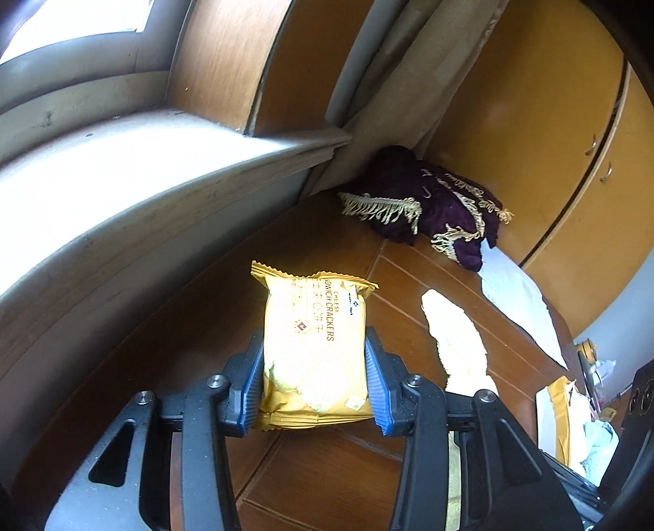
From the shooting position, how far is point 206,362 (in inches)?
5.02

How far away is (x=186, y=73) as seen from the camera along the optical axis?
121 millimetres

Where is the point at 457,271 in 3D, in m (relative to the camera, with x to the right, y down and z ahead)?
(0.205, 0.005, 0.320)

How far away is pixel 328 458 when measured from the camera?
11.1 centimetres

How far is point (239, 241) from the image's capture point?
21.0cm

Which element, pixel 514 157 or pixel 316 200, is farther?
pixel 514 157

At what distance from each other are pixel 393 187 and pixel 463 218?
139 millimetres

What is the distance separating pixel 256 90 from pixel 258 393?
151 millimetres

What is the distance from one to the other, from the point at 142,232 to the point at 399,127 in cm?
30.9

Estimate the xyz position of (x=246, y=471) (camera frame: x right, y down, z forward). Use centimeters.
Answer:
(-3.4, 10.2, 9.2)

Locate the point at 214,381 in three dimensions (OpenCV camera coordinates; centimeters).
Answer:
(-3.4, 3.9, 7.5)

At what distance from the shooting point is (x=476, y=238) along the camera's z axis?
324mm

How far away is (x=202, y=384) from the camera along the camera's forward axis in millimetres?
74

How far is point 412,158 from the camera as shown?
299mm

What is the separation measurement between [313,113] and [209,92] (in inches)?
3.47

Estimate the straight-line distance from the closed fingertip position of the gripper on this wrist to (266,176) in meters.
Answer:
0.098

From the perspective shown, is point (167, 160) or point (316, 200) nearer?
point (167, 160)

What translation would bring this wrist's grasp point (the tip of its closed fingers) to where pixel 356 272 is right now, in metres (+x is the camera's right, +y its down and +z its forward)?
(0.039, -0.031, 0.102)

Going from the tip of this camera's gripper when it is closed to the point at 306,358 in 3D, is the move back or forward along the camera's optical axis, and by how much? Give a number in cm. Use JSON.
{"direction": "back", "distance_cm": 3.6}

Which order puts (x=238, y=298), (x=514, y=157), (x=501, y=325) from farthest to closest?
(x=514, y=157), (x=501, y=325), (x=238, y=298)

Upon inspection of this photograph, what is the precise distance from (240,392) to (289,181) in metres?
0.225

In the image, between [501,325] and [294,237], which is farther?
[501,325]

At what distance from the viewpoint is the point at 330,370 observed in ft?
0.307

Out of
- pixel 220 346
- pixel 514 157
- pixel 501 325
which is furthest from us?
pixel 514 157

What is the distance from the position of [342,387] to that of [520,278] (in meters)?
0.560

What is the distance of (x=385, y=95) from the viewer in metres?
0.218

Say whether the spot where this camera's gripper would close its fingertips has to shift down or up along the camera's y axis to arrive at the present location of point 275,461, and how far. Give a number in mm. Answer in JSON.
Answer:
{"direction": "down", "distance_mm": 66}
